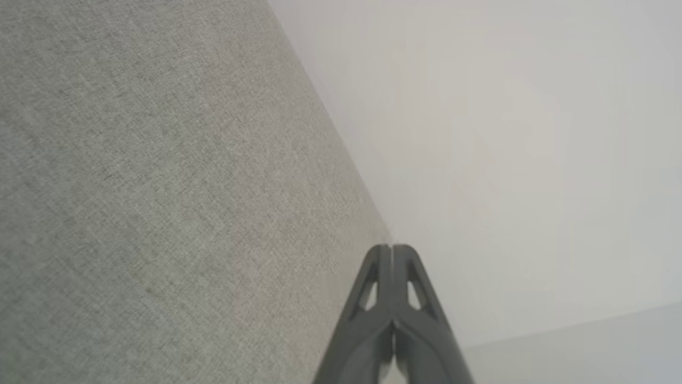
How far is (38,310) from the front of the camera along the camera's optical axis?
14.2 centimetres

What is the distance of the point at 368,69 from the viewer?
0.565m

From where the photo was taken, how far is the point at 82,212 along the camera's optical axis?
162mm

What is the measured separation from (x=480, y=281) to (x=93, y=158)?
2.262 feet

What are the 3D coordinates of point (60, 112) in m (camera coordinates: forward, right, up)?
(0.166, -0.105, 0.030)

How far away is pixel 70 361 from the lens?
14.5cm

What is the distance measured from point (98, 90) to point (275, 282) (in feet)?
0.420

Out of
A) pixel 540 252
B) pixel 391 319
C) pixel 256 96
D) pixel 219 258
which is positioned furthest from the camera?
pixel 540 252

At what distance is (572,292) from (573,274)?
0.047 metres

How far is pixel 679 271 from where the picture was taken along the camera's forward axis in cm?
59.6

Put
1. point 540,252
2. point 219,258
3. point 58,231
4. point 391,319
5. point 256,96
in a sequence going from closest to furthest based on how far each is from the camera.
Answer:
point 391,319 → point 58,231 → point 219,258 → point 256,96 → point 540,252

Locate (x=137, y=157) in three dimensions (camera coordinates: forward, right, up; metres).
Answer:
(0.189, -0.088, 0.015)

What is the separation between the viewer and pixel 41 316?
14.2cm

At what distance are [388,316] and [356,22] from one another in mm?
515

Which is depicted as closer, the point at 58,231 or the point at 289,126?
the point at 58,231

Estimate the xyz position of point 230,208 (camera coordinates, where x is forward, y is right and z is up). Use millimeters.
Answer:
(229, -58, -9)

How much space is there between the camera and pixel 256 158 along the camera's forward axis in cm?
26.3

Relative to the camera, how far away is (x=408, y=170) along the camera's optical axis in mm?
641

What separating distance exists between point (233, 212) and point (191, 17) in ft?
0.407

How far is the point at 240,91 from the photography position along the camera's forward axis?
0.275 meters

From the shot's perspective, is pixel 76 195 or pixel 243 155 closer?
pixel 76 195

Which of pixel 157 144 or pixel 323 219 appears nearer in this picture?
pixel 157 144
